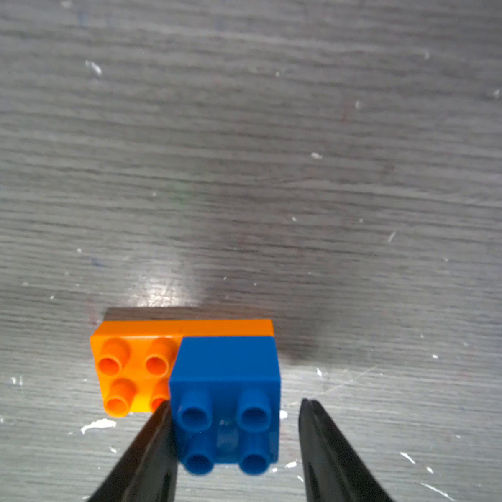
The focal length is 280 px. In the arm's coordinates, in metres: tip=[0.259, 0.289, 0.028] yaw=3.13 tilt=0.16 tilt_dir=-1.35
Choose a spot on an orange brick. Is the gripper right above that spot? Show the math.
Orange brick: at (127, 365)
Going straight down, the gripper lands at: (252, 412)
Offset right in the image ≈ -0.044 m
Offset up in the image ≈ 0.012 m
Image right, in the arm's axes = (cos(yaw), sin(yaw)) = (cos(3.13), sin(3.13)) = (-1.000, 0.012)
Image up, in the arm's axes = (-sin(yaw), cos(yaw)) = (-0.012, -1.000)
Move = offset right · image right + offset up · image up = -0.044 · (-1.000, 0.012) + 0.012 · (-0.012, -1.000) = (0.044, -0.013) m
New position = tip + move = (0.259, 0.289) + (0.044, -0.013) = (0.303, 0.276) m
Length of the move = √(0.044² + (-0.013)²) = 0.046 m
Lined up (within 0.02 m)? 0.046 ≥ 0.02, so no
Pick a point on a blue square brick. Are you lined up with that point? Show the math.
Blue square brick: at (227, 370)
Going straight down, the gripper lands at: (252, 412)
Offset right in the image ≈ -0.007 m
Offset up in the image ≈ 0.022 m
Image right, in the arm's axes = (cos(yaw), sin(yaw)) = (cos(3.13), sin(3.13)) = (-1.000, 0.012)
Image up, in the arm's axes = (-sin(yaw), cos(yaw)) = (-0.012, -1.000)
Move = offset right · image right + offset up · image up = -0.007 · (-1.000, 0.012) + 0.022 · (-0.012, -1.000) = (0.007, -0.022) m
New position = tip + move = (0.259, 0.289) + (0.007, -0.022) = (0.266, 0.267) m
Length of the move = √(0.007² + (-0.022)²) = 0.023 m
Lined up (within 0.02 m)? 0.023 ≥ 0.02, so no
